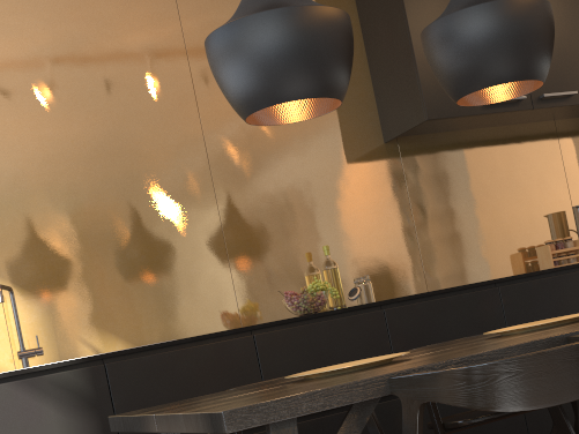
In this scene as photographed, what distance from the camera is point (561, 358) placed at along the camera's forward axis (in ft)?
6.67

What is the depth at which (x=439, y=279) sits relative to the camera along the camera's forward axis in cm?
548

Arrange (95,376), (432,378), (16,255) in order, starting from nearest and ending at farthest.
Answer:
(432,378) → (95,376) → (16,255)

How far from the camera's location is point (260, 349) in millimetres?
4290

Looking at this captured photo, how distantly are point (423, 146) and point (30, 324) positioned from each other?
89.9 inches

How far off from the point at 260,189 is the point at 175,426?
2.88 m

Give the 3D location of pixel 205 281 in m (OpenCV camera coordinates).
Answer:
(-0.41, 0.31, 5.00)

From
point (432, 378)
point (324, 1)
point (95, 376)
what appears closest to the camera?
point (432, 378)

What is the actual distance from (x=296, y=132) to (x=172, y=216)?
808 millimetres

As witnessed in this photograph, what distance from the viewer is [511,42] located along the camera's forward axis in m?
2.99

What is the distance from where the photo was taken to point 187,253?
4.99 meters

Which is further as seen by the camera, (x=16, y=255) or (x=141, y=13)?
(x=141, y=13)

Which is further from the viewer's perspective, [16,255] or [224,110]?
[224,110]

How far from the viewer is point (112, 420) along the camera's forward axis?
299 cm

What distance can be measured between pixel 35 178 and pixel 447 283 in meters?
2.19

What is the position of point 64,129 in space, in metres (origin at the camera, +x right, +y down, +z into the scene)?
(-1.03, -0.39, 4.88)

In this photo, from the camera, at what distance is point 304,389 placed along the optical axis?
7.39 feet

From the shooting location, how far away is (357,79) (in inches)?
217

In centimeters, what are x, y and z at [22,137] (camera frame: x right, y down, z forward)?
(-120, -35, 481)

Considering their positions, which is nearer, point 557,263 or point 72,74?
point 72,74

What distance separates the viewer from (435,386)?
6.84ft

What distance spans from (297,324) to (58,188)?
51.5 inches

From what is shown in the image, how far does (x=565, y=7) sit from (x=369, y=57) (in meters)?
1.10
